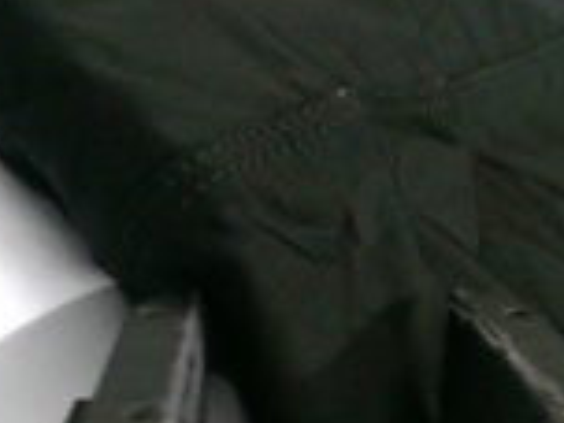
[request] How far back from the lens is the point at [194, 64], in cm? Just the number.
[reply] 10.0
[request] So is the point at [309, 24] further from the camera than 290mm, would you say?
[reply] No
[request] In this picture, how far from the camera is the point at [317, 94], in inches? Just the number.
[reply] 4.3
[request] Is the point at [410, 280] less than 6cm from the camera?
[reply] No
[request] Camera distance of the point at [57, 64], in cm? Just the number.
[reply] 9.3
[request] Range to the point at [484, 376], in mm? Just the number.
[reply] 86
